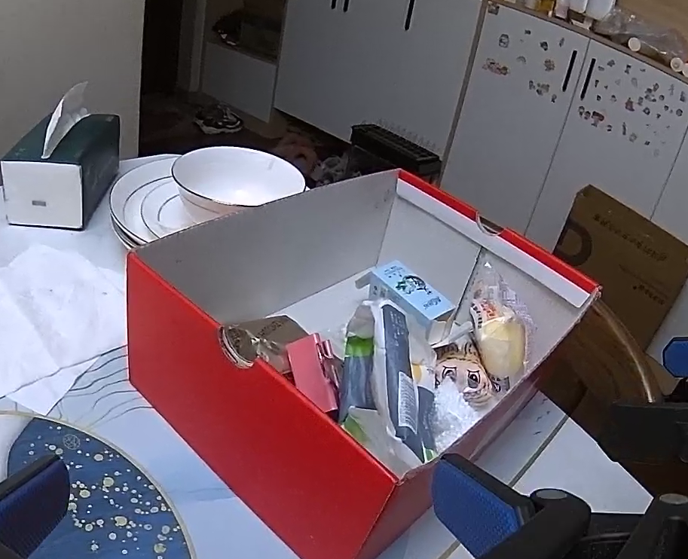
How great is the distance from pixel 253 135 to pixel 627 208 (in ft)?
6.139

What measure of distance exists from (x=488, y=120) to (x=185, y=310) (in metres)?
1.911

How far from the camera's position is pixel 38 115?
1.136 meters

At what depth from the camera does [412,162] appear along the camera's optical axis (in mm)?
2127

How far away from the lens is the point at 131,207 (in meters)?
0.485

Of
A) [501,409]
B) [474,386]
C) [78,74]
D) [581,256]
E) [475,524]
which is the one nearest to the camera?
[475,524]

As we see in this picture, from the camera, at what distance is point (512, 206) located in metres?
2.028

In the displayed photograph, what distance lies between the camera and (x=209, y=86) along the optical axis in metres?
3.038

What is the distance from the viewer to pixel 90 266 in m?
0.465

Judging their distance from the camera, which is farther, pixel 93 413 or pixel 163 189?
pixel 163 189

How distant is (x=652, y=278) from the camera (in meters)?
1.591

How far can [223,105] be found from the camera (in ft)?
9.631

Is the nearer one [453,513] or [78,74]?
[453,513]

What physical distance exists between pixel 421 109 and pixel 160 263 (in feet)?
6.556

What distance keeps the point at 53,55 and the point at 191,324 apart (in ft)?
3.665

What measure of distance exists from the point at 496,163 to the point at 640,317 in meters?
0.763

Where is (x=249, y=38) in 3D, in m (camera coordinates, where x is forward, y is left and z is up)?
(2.724, 0.449, 1.263)

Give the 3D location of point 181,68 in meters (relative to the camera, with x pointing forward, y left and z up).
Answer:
(3.065, 0.909, 1.256)

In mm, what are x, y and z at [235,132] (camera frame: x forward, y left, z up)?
(2801, 539, 759)

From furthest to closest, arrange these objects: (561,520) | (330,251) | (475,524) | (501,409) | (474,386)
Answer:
1. (330,251)
2. (474,386)
3. (501,409)
4. (475,524)
5. (561,520)

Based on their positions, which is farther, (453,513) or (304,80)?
(304,80)

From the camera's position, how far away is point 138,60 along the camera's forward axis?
49.94 inches

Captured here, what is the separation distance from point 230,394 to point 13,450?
0.502 feet
